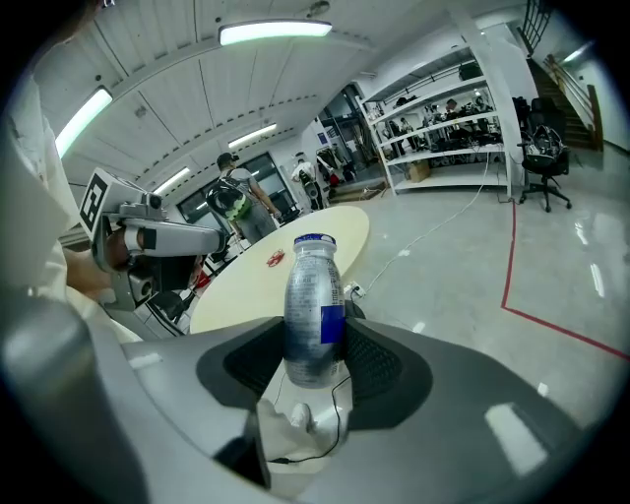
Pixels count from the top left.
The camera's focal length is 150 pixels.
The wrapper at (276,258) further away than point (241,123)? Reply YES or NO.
NO.
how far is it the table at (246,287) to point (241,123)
339 centimeters.
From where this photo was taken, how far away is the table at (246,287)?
54 centimeters.
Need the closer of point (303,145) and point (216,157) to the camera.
Point (216,157).
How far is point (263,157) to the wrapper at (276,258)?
545 centimeters.
